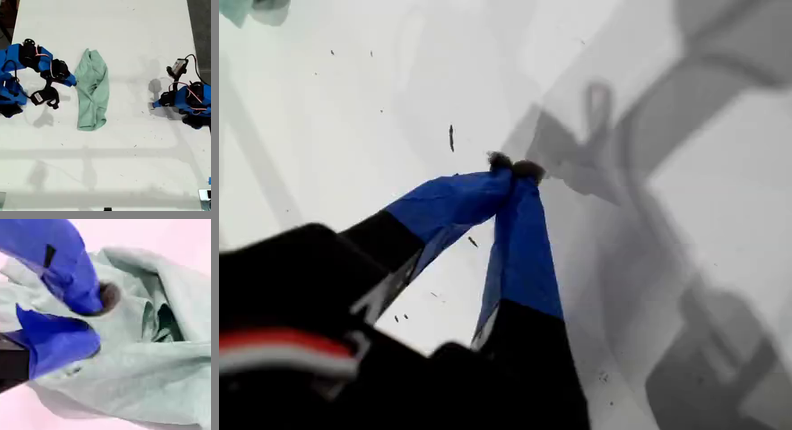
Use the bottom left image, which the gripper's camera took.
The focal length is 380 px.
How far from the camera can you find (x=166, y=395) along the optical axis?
7.74 inches

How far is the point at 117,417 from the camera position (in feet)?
0.708

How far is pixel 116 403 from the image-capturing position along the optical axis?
208mm

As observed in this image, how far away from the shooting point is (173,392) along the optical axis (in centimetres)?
19.6

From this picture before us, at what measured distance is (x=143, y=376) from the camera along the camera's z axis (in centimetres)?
20.0

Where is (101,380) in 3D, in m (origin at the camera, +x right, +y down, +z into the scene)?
(-0.002, 0.034, 0.206)

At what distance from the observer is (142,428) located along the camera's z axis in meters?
0.206

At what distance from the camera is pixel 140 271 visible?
237 millimetres

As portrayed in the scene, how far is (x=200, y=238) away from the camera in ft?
0.937

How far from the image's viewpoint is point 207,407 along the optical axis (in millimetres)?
181
